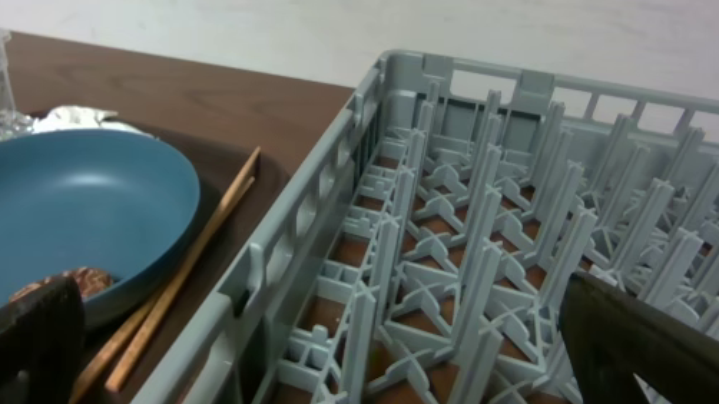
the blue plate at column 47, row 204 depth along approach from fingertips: 24.1 centimetres
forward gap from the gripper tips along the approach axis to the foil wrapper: 35.2 centimetres
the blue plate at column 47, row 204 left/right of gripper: left
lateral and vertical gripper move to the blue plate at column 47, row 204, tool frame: 22.2 centimetres to the left, 12.4 centimetres down
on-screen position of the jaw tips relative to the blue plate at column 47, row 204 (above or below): below
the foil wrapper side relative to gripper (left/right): left
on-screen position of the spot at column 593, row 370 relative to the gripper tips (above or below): below
